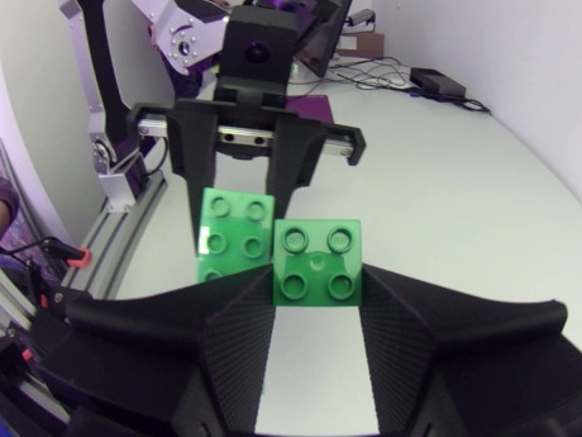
Question: gripper aperture needed for the green brick at pixel column 316, row 245 in mm? No need to be exact.
Answer: Roughly 32 millimeters.

